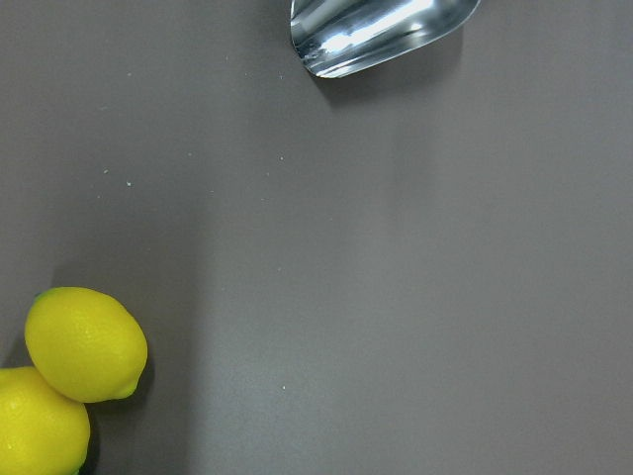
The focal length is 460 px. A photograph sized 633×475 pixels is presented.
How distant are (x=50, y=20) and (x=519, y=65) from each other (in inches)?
14.39

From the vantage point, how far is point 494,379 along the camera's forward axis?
1.231 feet

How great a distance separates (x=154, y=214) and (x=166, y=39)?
13.4 centimetres

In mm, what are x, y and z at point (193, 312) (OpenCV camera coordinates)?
(-97, 60, 358)

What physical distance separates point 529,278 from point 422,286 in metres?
0.089

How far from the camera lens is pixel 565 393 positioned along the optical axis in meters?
0.379

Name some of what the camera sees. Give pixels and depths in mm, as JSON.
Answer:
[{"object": "metal scoop", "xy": [376, 36], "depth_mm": 337}]

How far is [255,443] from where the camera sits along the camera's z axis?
364mm

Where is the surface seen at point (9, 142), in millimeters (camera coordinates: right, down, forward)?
(-233, -70, 344)

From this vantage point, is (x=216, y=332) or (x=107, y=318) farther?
(x=216, y=332)

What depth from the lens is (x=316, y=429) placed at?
0.367 metres

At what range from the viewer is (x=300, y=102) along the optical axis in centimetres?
35.7

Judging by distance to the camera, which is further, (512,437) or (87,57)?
(512,437)

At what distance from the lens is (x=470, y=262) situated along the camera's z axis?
0.370 meters

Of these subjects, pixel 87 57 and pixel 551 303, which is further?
pixel 551 303

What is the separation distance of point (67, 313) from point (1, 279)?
9.3cm

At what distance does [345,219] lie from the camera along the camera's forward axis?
1.190 ft

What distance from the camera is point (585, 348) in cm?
37.9
